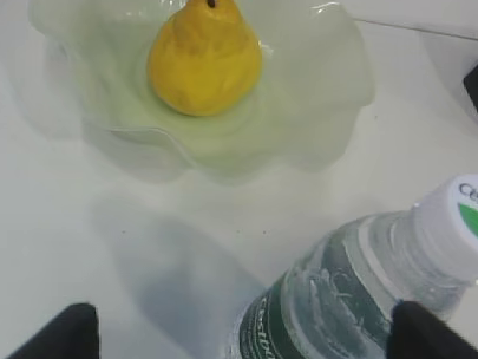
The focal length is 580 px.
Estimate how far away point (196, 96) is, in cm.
36.1
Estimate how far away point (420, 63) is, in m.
0.509
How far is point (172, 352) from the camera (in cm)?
31.1
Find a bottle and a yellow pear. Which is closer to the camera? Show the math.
Bottle: pixel (308, 340), depth: about 23.7 cm
Yellow pear: pixel (205, 57), depth: about 34.5 cm
Depths: 23.7 < 34.5
Closer: bottle
